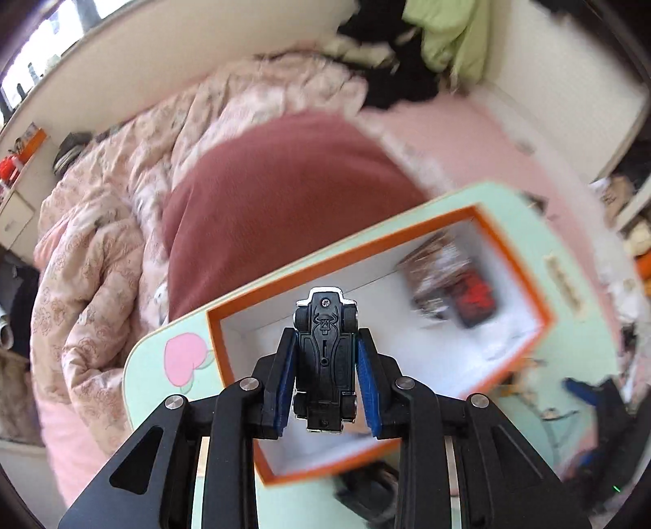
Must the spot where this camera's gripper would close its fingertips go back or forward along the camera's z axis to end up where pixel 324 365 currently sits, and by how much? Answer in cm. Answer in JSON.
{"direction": "back", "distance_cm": 2.8}

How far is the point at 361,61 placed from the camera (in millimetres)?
749

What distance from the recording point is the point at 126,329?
33.2 cm

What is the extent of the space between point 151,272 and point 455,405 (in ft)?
1.427

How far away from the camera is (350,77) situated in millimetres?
645

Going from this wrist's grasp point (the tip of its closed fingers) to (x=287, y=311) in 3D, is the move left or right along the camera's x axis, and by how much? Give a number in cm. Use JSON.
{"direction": "left", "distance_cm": 2.9}

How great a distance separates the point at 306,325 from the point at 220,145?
30.8 cm

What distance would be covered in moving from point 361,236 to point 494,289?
139mm

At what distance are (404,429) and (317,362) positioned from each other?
50 mm

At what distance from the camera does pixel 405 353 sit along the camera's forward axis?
197 millimetres

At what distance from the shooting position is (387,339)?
204mm

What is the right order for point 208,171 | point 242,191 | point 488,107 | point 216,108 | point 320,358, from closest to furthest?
1. point 320,358
2. point 242,191
3. point 208,171
4. point 216,108
5. point 488,107

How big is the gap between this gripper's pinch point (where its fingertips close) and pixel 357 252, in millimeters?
72

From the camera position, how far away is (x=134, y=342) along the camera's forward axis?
0.344 metres

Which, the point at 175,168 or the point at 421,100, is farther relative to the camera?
the point at 421,100

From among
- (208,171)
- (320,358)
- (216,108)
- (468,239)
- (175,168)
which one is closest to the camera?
(320,358)

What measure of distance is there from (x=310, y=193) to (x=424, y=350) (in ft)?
0.600

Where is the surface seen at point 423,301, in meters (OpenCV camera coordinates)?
(0.083, 0.023, 0.197)

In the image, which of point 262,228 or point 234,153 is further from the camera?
point 234,153

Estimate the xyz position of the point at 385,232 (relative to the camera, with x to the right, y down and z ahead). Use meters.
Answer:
(0.061, -0.040, 0.244)

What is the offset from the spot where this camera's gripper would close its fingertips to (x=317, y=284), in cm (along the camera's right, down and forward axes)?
(-0.5, -2.6, 5.7)

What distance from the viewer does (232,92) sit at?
608 millimetres

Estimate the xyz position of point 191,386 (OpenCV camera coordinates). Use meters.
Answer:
(-0.126, 0.107, 0.196)

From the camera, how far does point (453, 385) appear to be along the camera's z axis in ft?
0.589

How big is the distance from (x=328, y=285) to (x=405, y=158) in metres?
0.425

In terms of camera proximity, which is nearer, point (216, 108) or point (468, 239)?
point (468, 239)

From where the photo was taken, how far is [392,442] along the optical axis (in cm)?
11.4
